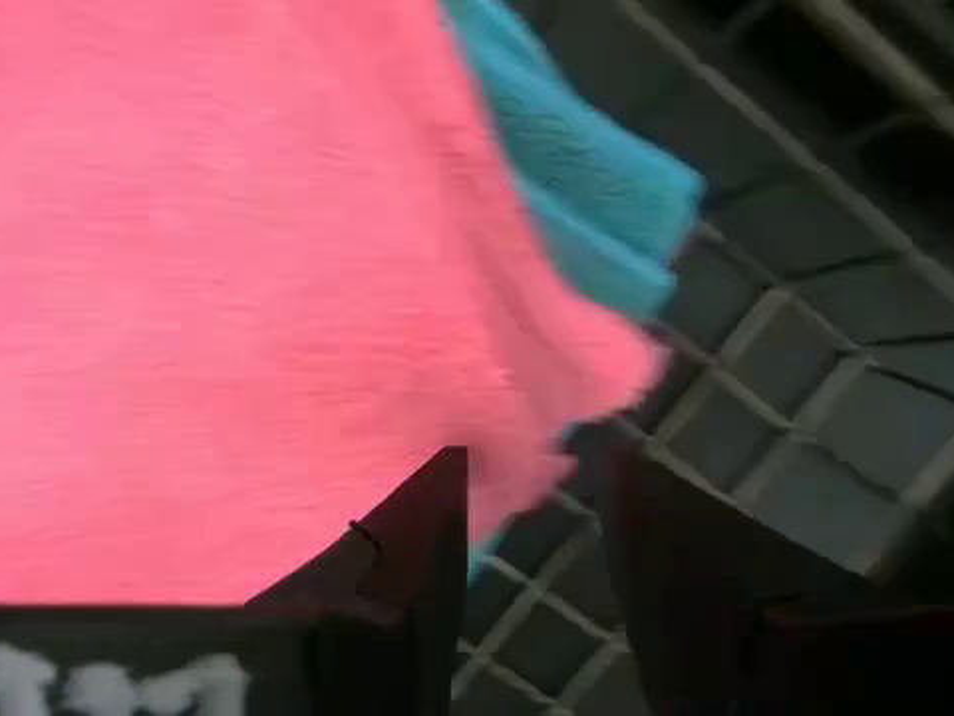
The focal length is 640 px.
How far is the pink towel at <130, 259> laterally from where the fingertips are? A rough figure will do.
7 centimetres to the left
remaining fingertip advance to the pink towel at <130, 259>? A rough figure will do.
approx. 2 centimetres
